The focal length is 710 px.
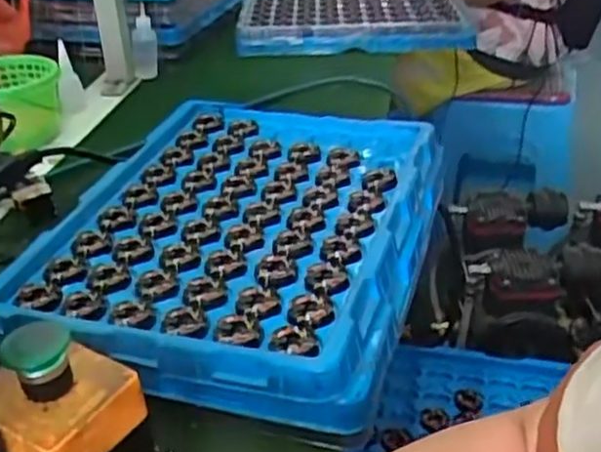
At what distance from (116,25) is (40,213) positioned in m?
0.46

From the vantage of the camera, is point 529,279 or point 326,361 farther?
point 529,279

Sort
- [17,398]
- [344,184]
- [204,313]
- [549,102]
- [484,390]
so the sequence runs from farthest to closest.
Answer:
[549,102] → [484,390] → [344,184] → [204,313] → [17,398]

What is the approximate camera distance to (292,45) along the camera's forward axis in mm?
1123

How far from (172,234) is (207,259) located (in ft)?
0.18

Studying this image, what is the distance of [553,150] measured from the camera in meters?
1.73

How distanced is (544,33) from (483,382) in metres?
0.92

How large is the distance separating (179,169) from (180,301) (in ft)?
0.66

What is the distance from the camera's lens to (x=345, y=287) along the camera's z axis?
0.51m

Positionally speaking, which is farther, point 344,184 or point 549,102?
point 549,102

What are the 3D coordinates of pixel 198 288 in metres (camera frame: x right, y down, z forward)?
(-0.073, 0.045, 0.507)

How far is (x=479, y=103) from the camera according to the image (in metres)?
1.53

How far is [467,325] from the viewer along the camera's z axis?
994 mm

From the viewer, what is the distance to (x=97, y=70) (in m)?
1.12

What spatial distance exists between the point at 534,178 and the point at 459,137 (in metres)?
0.29

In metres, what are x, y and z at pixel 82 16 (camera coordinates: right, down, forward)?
(-0.335, -0.322, 1.093)

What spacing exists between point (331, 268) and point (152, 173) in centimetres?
23.0

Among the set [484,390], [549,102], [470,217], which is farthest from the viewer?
[549,102]

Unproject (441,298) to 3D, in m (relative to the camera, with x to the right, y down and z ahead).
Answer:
(0.223, 0.114, 1.132)

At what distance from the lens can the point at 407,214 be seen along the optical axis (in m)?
0.58

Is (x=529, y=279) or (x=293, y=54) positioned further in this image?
(x=293, y=54)

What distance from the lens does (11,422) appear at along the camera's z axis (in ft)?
1.27

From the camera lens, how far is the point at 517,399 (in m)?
0.86
